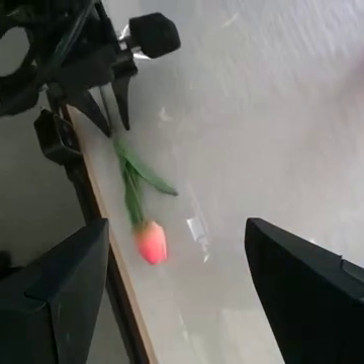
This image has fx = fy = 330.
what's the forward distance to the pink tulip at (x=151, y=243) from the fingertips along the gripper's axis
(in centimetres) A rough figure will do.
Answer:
~21 centimetres
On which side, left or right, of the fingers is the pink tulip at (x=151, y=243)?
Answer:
left
